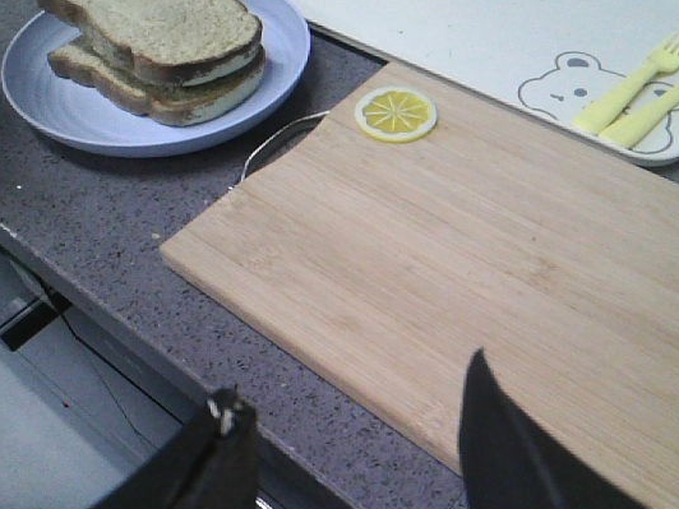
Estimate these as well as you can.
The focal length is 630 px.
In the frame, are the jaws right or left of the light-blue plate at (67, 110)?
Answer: Right.
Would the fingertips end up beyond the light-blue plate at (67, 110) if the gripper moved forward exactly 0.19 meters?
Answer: No.
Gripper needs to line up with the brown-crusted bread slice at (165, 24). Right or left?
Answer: Left.
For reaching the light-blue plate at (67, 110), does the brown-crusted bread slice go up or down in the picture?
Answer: Down.
